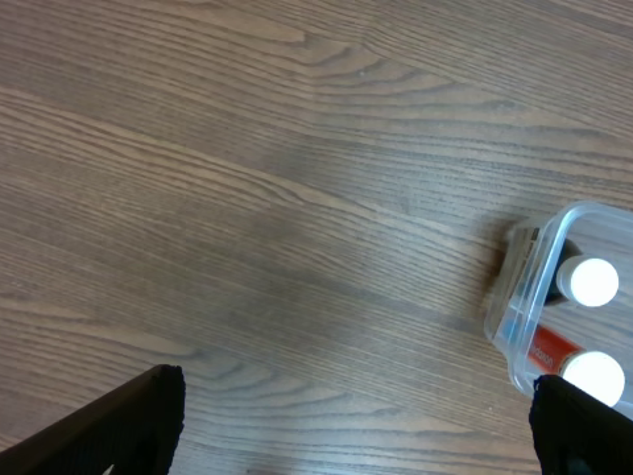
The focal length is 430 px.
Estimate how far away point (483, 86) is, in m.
0.36
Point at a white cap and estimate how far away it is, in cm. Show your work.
Position in the image: (587, 276)
Endpoints: (584, 304), (590, 257)
Span in the image = √((590 − 584)² + (304 − 257)²) = 47 px
Actual span ≈ 2.9 cm
Distance = focal length × actual span ÷ span in the image = 430 × 2.9 ÷ 47 = 26.5 cm
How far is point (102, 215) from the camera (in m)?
0.36
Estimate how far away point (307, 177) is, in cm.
36.3
